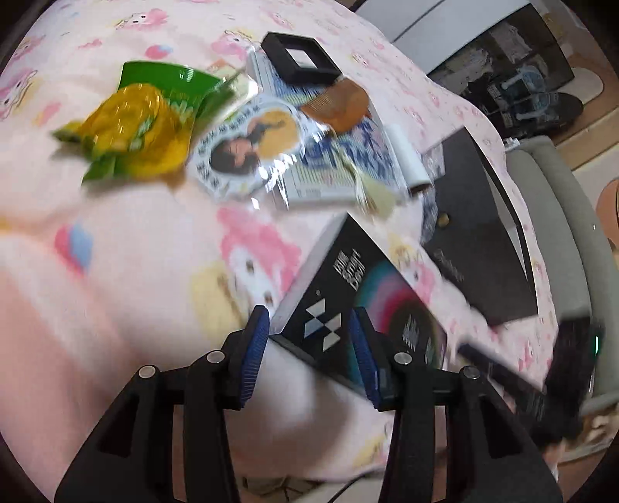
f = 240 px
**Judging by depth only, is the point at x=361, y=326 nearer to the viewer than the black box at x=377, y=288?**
Yes.

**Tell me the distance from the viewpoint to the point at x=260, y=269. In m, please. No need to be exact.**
Roughly 0.14 meters.

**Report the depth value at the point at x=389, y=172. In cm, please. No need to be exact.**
Roughly 24 centimeters.

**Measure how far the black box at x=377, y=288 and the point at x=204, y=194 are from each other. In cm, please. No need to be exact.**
Roughly 12 centimeters.

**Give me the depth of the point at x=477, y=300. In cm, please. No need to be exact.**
Roughly 30 centimeters.

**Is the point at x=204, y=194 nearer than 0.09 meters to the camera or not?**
No.

